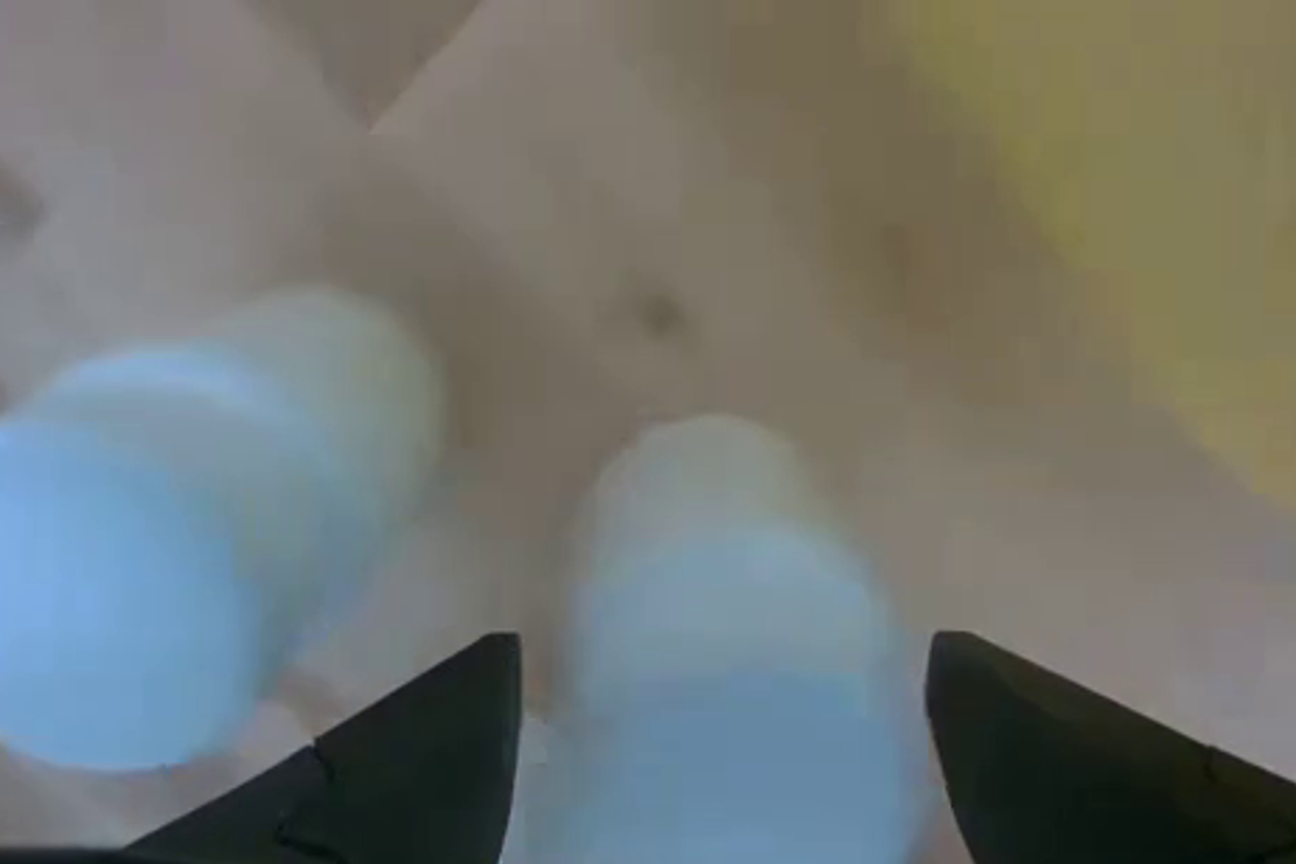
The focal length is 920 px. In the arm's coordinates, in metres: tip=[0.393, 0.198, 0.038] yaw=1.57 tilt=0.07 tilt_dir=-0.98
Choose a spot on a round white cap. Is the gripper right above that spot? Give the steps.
Round white cap: at (65, 601)
Going straight down, the gripper lands at: (730, 667)
Error right in the picture ≈ -0.061 m
Error up in the picture ≈ 0.020 m
Picture right, in the arm's axes = (cos(yaw), sin(yaw)) = (cos(1.57), sin(1.57)) = (0.001, 1.000)
Picture up, in the arm's axes = (-sin(yaw), cos(yaw)) = (-1.000, 0.001)
Move = error right · picture right + error up · picture up = -0.061 · (0.001, 1.000) + 0.020 · (-1.000, 0.001) = (-0.020, -0.061) m
Goal = tip + move = (0.393, 0.198) + (-0.020, -0.061) = (0.373, 0.137) m
Length of the move = √((-0.020)² + (-0.061)²) = 0.064 m
Lined up (within 0.02 m)? 0.064 ≥ 0.02, so no
